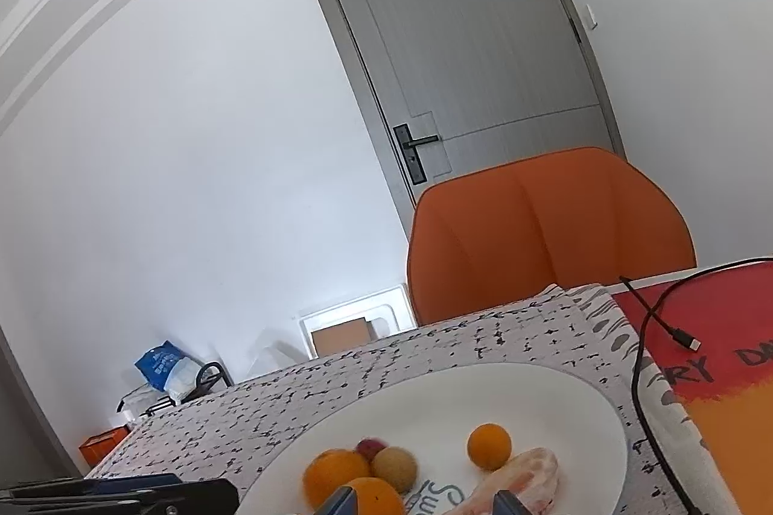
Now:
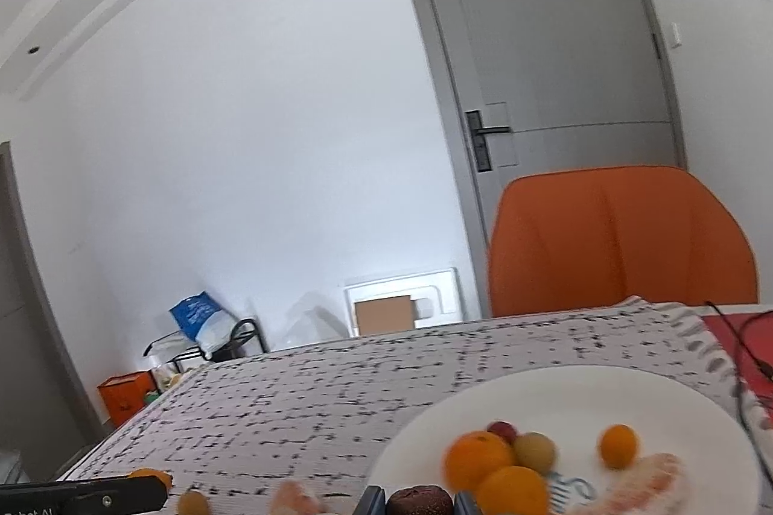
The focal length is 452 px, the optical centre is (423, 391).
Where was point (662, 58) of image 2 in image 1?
[582, 42]
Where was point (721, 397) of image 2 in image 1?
[622, 375]
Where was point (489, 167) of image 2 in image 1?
[423, 179]
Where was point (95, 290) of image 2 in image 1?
[62, 352]
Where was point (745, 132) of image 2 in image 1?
[670, 101]
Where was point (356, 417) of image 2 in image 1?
[264, 448]
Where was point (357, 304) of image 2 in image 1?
[314, 333]
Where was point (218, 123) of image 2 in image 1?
[157, 173]
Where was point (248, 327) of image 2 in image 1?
[214, 371]
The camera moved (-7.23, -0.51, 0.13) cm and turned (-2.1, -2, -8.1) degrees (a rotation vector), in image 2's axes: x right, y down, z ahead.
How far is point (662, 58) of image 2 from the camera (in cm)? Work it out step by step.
Match in image 1: (582, 42)
Lens distortion: too large to triangulate
Depth by eye ≈ 111.2 cm
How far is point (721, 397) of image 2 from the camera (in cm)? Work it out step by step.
Match in image 1: (622, 375)
Lens distortion: too large to triangulate
Depth by eye ≈ 27.6 cm
